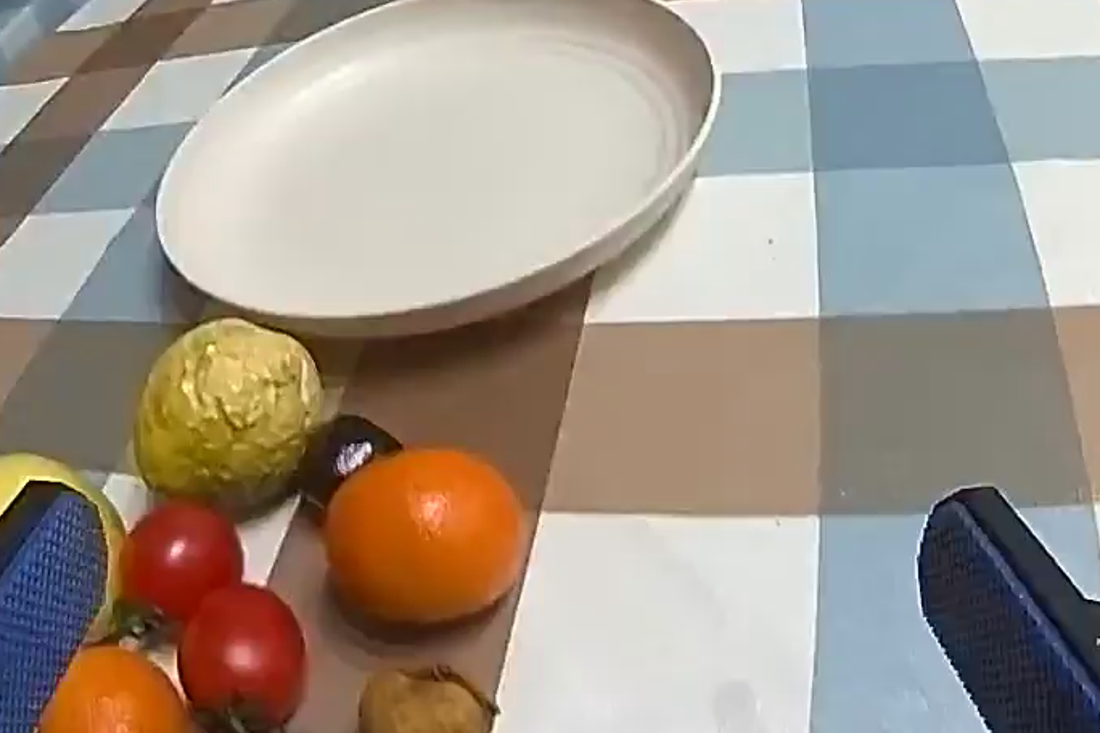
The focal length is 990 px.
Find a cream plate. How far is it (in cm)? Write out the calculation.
Location: (452, 153)
Endpoints: (164, 252), (715, 69)
Span in the image = sqrt((715 - 164)^2 + (252 - 69)^2) = 581 px
Physical span: about 19.7 cm
Depth = focal length * physical span / span in the image = 990 * 19.7 / 581 = 33.6 cm
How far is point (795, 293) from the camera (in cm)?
27.0
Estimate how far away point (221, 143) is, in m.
0.38
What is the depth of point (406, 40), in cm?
41.6
